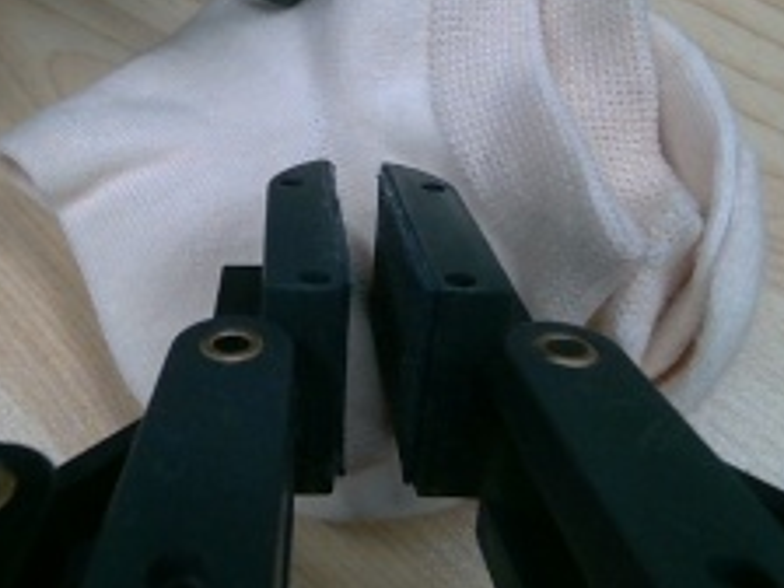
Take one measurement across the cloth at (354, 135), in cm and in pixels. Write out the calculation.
True span ≈ 9.5 cm
Edges: (15, 131), (743, 140)
Apparent span = √((743 − 15)² + (140 − 131)²) = 728 px
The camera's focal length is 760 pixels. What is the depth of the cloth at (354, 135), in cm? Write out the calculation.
Distance = focal length × true span / apparent span = 760 × 9.5 / 728 = 9.9 cm
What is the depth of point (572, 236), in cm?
8.7
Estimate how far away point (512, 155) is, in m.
0.095
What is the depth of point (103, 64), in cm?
14.5
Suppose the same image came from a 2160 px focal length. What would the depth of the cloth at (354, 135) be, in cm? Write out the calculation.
Distance = focal length × true span / apparent span = 2160 × 9.5 / 728 = 28.2 cm
